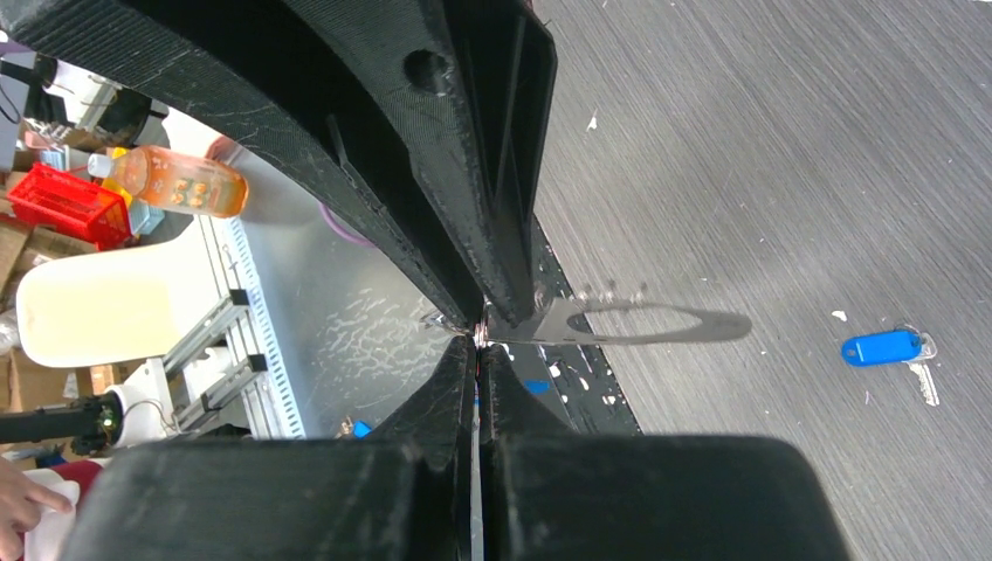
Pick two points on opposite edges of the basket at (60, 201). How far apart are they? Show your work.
Actual size ≈ 28.6 cm
Edge pixels: (61, 233), (81, 179)
Size in pixels = √((81 - 61)² + (233 - 179)²) = 58 px
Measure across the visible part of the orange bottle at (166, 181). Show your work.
Actual size ≈ 8.3 cm
Edge pixels: (160, 207), (175, 152)
Size in pixels = √((175 - 160)² + (207 - 152)²) = 57 px
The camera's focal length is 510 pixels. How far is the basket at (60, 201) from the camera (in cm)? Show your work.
Distance from the camera = focal length × actual size / size in pixels = 510 × 28.6 / 58 = 251.5 cm
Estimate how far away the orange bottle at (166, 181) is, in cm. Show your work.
Distance from the camera = focal length × actual size / size in pixels = 510 × 8.3 / 57 = 74.3 cm
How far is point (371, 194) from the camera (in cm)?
11.4
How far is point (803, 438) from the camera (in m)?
0.41
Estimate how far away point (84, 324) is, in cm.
149.6
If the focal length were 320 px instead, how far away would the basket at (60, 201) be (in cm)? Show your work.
Distance from the camera = focal length × actual size / size in pixels = 320 × 28.6 / 58 = 157.8 cm
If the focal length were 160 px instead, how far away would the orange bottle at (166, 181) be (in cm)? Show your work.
Distance from the camera = focal length × actual size / size in pixels = 160 × 8.3 / 57 = 23.3 cm
